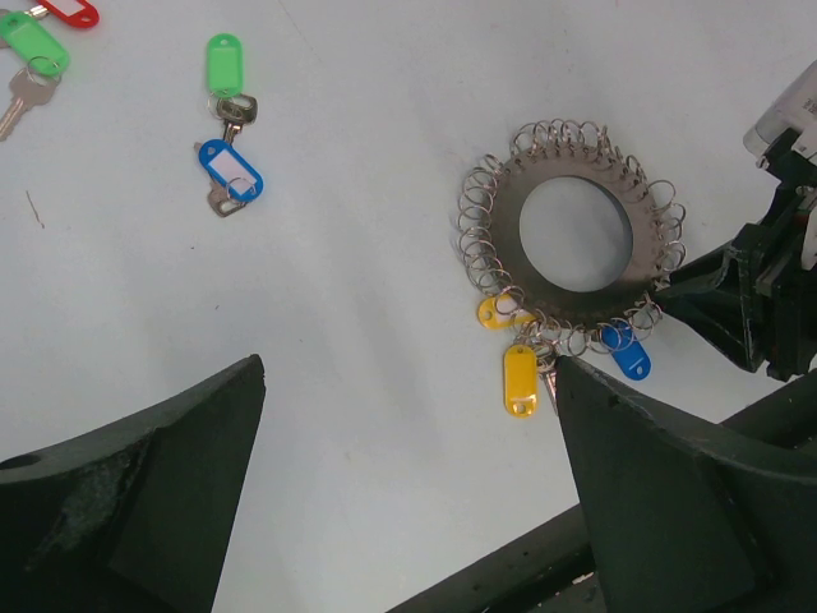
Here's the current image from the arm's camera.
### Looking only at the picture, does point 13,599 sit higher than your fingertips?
No.

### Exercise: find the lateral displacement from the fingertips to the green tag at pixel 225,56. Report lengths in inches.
Roughly 4.8 inches left for the green tag at pixel 225,56.

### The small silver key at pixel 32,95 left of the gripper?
Yes.

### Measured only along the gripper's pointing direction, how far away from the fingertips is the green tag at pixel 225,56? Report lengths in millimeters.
Still 258 millimeters.

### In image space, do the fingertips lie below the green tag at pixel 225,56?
Yes.

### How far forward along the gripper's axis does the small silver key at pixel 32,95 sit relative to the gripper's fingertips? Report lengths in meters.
Close to 0.221 meters.

